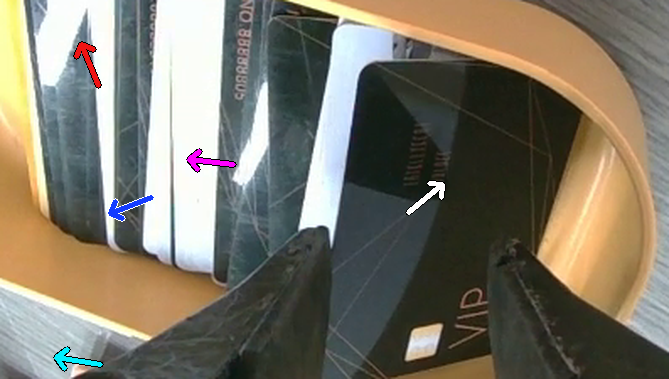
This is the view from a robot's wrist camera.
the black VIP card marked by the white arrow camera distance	16.0 cm
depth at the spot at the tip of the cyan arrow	28.3 cm
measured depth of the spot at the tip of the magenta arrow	18.4 cm
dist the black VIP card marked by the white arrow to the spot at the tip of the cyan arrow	18.6 cm
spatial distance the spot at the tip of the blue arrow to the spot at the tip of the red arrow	4.7 cm
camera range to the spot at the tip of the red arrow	17.8 cm
